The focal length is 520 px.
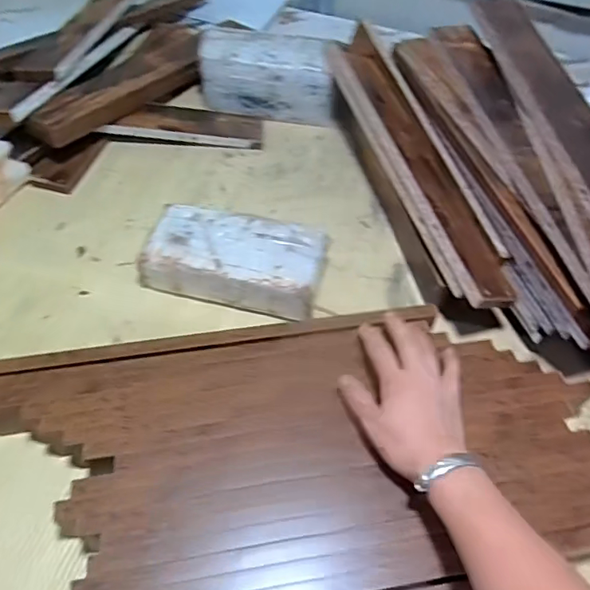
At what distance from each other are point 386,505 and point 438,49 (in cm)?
56.0

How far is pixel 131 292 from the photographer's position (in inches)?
24.86

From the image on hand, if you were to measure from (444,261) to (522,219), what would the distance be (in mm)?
90

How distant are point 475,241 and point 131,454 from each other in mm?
428

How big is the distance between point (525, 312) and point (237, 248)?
335mm

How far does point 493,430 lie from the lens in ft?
1.605

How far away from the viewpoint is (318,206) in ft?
2.441

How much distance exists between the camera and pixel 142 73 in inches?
31.02

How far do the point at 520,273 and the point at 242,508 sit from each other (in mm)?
389

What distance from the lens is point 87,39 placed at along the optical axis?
2.641 ft

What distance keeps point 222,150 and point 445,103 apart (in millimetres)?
329

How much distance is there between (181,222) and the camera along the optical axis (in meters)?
0.627

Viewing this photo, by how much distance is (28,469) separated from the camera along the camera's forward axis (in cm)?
49.6

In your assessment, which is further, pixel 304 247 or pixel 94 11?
pixel 94 11

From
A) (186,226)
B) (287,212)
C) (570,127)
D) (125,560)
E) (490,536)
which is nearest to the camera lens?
(490,536)

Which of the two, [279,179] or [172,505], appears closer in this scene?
[172,505]

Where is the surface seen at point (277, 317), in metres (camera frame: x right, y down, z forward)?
(-0.020, 0.027, 0.609)

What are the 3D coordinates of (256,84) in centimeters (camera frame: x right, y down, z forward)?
(-6.0, -32.8, 80.9)

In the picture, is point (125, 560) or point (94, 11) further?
point (94, 11)

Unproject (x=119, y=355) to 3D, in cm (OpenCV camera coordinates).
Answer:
(-17.5, 6.0, 52.1)

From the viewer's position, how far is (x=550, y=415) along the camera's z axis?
49.9 cm

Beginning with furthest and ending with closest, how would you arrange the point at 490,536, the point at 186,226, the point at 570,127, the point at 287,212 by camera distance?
the point at 287,212
the point at 186,226
the point at 570,127
the point at 490,536

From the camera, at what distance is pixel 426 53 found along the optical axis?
2.260ft
